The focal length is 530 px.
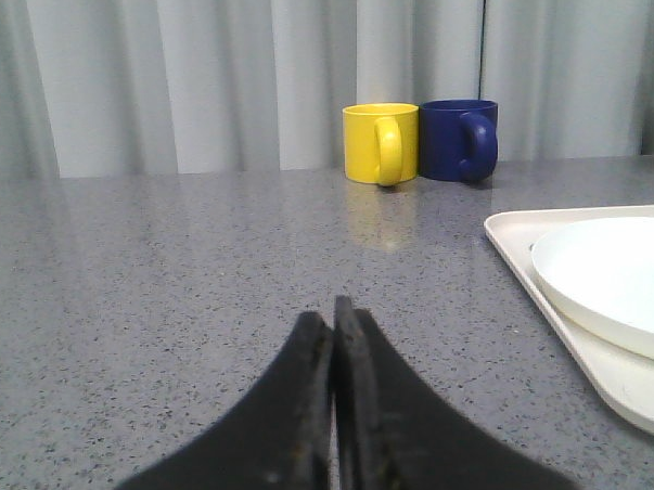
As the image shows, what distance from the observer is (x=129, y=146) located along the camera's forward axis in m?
0.70

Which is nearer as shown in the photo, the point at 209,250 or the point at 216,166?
the point at 209,250

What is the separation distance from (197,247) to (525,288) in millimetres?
258

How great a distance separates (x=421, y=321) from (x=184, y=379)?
13.6 centimetres

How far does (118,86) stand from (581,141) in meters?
0.58

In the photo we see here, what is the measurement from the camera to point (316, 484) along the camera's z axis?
6.7cm

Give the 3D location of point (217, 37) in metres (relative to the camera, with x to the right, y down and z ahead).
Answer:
(-0.132, -0.250, 0.636)

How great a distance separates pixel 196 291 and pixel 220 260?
0.173 ft

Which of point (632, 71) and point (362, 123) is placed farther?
point (632, 71)

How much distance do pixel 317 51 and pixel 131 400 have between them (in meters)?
0.49

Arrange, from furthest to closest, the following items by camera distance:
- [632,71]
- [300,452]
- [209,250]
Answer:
[632,71] → [209,250] → [300,452]

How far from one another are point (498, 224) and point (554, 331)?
0.17 meters

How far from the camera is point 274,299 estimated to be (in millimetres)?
352

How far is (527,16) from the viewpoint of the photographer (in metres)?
0.61

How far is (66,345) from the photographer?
1.034 feet

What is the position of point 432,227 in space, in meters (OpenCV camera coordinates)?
(0.092, -0.016, 0.463)

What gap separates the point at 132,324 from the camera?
1.090 feet

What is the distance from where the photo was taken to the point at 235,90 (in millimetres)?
670

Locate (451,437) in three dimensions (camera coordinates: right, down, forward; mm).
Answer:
(16, 25, 71)

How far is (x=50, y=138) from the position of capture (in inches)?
26.86

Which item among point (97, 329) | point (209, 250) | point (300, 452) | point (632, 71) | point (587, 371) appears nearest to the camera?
point (300, 452)

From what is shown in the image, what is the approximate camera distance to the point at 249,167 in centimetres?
70.8

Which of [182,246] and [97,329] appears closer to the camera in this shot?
[97,329]
